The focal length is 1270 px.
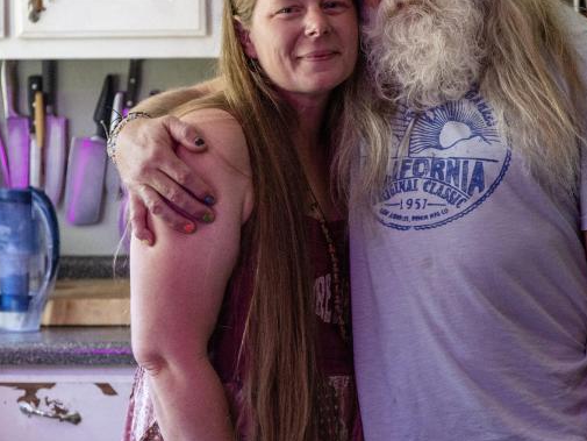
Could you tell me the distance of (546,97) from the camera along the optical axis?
1623mm

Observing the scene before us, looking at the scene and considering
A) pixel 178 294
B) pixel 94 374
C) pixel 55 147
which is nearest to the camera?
pixel 178 294

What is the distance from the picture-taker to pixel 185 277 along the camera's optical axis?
1546mm

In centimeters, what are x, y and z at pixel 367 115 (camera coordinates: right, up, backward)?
(10, 14, -170)

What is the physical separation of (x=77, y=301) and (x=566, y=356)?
1.42 metres

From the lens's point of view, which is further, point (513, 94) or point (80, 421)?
point (80, 421)

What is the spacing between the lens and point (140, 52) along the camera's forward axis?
2.77m

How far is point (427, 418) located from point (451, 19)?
54 cm

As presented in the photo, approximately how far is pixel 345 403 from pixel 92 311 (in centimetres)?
123

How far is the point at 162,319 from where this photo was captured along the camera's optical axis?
60.9 inches

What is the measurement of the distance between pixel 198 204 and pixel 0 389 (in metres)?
1.24

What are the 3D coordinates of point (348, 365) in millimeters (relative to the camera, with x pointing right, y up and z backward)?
(72, -191, -1680)

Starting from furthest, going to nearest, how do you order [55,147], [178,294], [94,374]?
[55,147]
[94,374]
[178,294]

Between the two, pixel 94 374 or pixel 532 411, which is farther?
pixel 94 374

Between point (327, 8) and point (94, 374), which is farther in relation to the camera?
point (94, 374)

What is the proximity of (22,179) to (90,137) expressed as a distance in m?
0.20

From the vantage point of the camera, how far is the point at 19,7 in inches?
109

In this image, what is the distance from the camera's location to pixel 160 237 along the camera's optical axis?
1.54 meters

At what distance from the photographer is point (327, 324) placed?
1674 millimetres

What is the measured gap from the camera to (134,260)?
1.58 meters

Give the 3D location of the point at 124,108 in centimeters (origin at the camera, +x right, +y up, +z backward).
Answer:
(-41, 27, -310)

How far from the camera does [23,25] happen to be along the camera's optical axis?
2.77 meters

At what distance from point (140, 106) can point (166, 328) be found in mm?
384
